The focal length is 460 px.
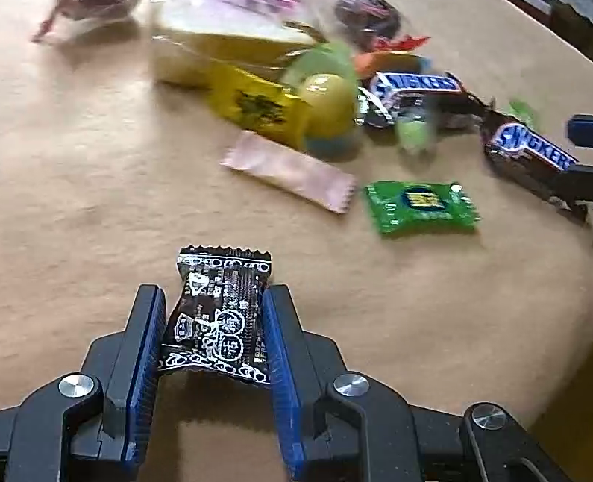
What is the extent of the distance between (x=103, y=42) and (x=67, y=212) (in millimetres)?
122

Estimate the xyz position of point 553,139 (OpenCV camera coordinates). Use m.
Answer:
(0.168, -0.058, 0.257)

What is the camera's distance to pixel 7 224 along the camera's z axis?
0.421ft

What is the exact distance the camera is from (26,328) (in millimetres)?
110

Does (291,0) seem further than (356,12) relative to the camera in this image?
No

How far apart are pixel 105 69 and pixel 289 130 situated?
0.097 m

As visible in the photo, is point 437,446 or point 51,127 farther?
point 51,127

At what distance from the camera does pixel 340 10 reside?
268 millimetres

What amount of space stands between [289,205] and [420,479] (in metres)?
0.117

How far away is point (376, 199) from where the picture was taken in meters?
0.172

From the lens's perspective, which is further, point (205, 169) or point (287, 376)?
point (205, 169)

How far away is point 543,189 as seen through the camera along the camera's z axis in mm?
207

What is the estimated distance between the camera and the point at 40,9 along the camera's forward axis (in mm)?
221

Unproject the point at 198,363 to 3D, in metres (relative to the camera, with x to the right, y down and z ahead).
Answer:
(-0.022, 0.030, 0.105)

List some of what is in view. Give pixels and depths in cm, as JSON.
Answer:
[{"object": "small black patterned candy packet", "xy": [221, 319], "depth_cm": 11.3}]

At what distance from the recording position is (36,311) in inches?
4.49

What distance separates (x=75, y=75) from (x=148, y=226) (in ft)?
0.329

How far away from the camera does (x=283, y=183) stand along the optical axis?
167 millimetres
